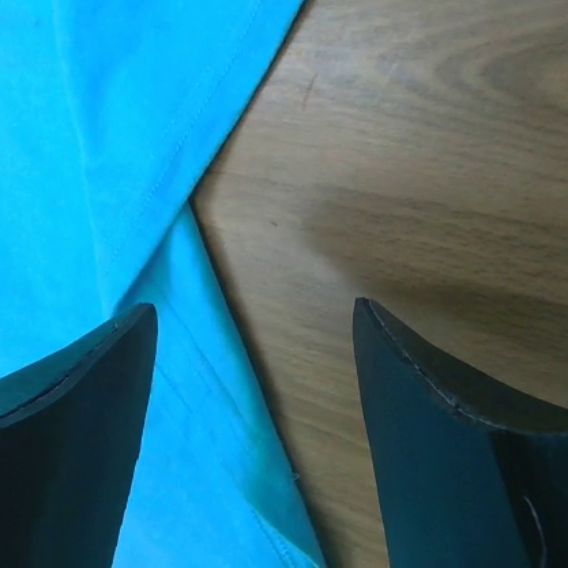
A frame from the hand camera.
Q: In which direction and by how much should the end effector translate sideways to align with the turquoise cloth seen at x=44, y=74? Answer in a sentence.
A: It's 0.09 m to the left.
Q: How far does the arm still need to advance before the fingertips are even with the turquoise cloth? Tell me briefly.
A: Roughly 0.11 m ahead of the tips.
